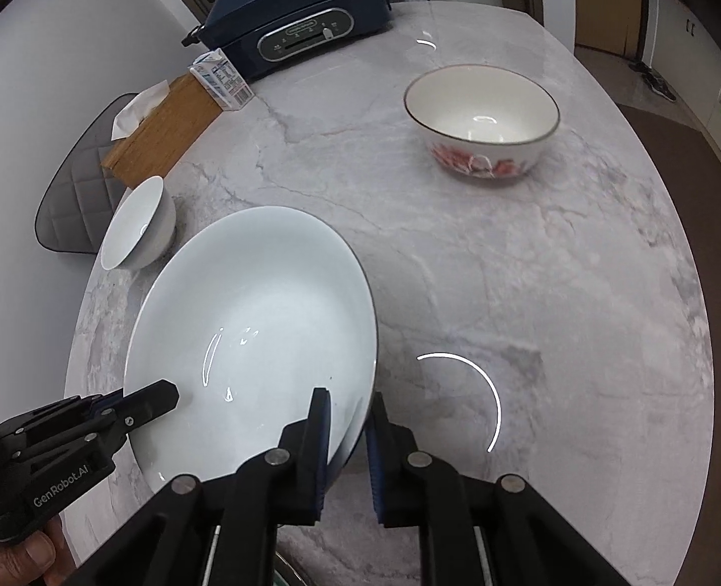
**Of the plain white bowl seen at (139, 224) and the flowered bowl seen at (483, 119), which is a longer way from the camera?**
plain white bowl

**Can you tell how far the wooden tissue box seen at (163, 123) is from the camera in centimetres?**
34.8

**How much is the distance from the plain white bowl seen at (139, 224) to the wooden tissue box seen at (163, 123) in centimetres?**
18.3

